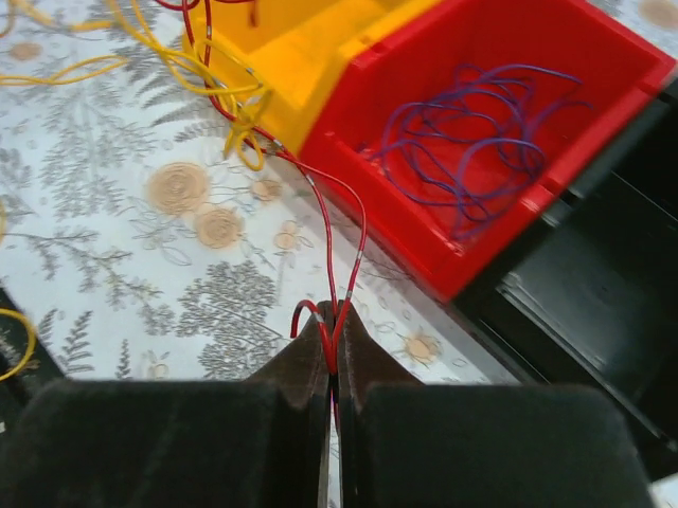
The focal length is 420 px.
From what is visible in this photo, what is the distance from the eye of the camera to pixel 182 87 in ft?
0.990

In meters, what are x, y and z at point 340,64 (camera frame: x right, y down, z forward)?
(0.001, -0.103, 0.218)

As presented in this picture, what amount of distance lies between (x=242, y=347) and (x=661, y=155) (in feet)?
0.912

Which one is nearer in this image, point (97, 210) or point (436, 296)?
point (436, 296)

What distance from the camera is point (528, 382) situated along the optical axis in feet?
0.694

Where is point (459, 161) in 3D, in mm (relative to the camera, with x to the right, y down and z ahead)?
(82, -66, 283)

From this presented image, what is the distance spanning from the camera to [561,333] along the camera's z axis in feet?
0.794

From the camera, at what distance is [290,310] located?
0.793ft

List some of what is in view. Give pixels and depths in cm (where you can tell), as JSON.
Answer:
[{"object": "folded red cable", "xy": [362, 245]}, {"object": "purple cable", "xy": [467, 149]}, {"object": "red bin", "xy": [424, 53], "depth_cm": 24.5}, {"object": "yellow knot", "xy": [217, 79], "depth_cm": 27.7}]

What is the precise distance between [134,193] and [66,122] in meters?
0.080

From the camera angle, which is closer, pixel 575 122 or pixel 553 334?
pixel 553 334

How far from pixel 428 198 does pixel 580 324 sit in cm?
11.8

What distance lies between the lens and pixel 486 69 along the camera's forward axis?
0.298 m

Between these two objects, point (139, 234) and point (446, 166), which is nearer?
point (139, 234)

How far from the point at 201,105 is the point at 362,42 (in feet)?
0.442

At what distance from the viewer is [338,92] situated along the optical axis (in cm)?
22.4

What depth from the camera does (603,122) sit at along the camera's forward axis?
0.673 ft

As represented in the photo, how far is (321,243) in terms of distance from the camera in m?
0.259
